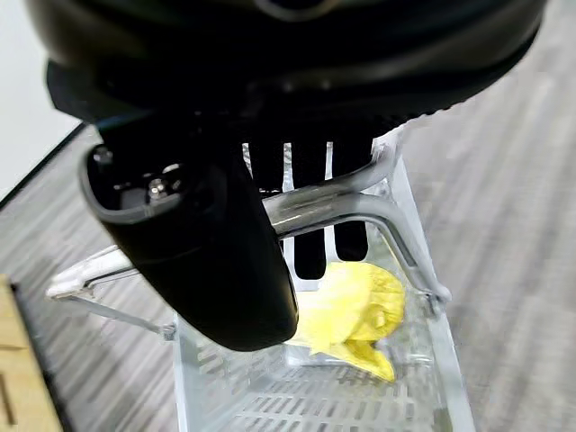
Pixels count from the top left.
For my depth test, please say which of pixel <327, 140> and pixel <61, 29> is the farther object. Pixel <327, 140>
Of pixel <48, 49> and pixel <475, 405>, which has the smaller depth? Pixel <48, 49>
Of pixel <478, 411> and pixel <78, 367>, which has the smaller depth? Pixel <478, 411>
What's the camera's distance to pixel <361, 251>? 13.2 cm
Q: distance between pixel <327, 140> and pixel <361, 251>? 6.4 cm
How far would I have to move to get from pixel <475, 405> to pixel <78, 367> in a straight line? 111.3 cm
